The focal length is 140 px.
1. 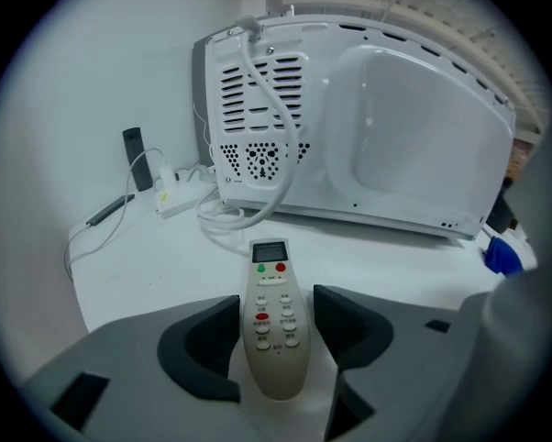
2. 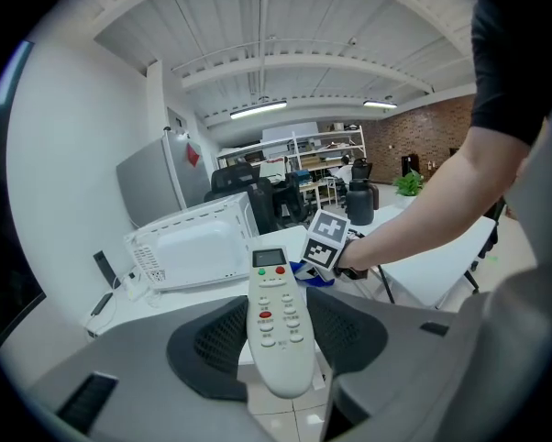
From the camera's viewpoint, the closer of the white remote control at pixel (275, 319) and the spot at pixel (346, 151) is the white remote control at pixel (275, 319).
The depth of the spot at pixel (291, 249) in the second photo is 55.5 centimeters.
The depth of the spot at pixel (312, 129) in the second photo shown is 351.3 centimeters.
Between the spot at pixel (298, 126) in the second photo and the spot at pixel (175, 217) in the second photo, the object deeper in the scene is the spot at pixel (298, 126) in the second photo.
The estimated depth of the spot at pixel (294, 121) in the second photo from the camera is 326.8 centimeters.
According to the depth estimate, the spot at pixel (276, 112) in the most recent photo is 302.3 centimeters from the camera.
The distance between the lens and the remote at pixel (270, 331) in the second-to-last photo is 6.6 centimeters.
